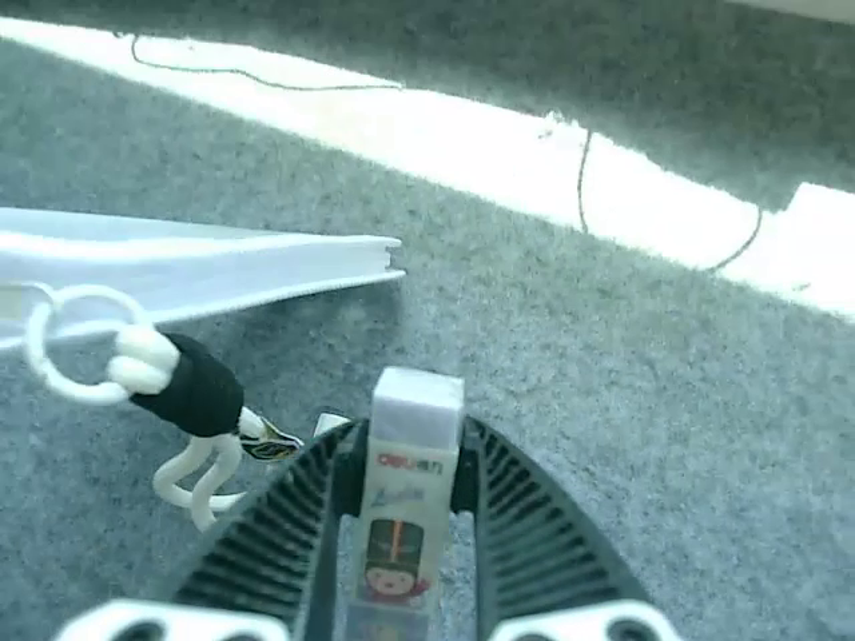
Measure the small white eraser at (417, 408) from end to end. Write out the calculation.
Physical size ≈ 1.8 cm
Opposite edges: (373, 401), (464, 416)
Size in the image = √((464 − 373)² + (416 − 401)²) = 92 px
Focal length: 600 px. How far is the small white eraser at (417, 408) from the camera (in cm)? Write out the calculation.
Distance from the camera = focal length × physical size / size in the image = 600 × 1.8 / 92 = 11.7 cm
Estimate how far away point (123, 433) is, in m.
0.30
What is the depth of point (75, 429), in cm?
30.0
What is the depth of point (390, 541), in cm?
12.0
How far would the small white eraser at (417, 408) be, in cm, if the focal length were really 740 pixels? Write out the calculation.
Distance from the camera = focal length × physical size / size in the image = 740 × 1.8 / 92 = 14.5 cm
